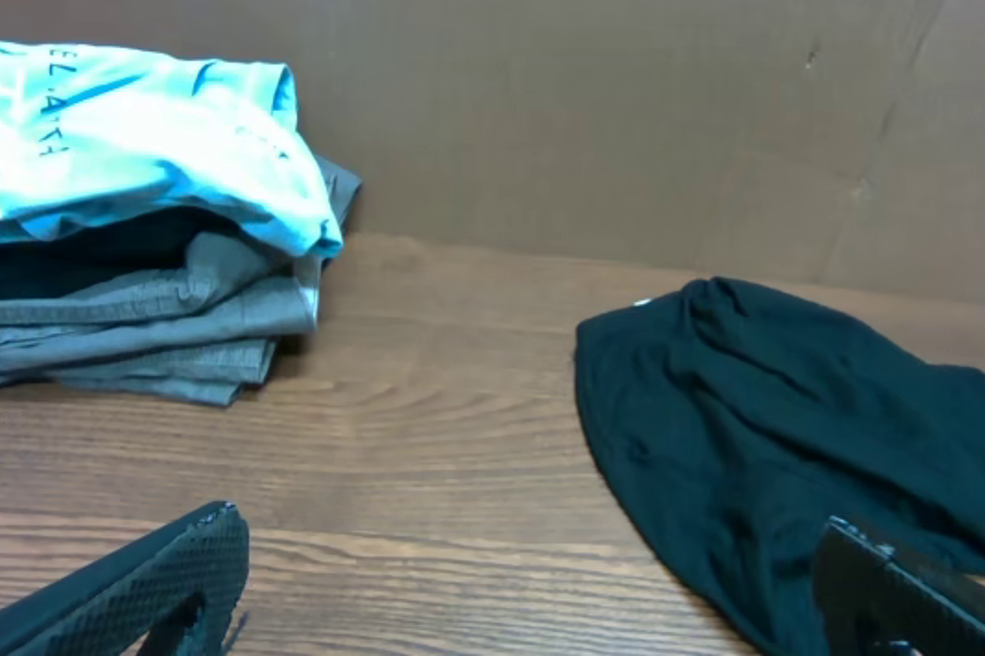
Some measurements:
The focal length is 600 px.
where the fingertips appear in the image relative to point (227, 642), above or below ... Above.
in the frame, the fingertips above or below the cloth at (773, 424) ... Below.
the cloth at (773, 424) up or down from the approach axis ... Down.
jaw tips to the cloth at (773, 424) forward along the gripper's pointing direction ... 9.9 inches.
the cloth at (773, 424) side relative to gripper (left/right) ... Right.
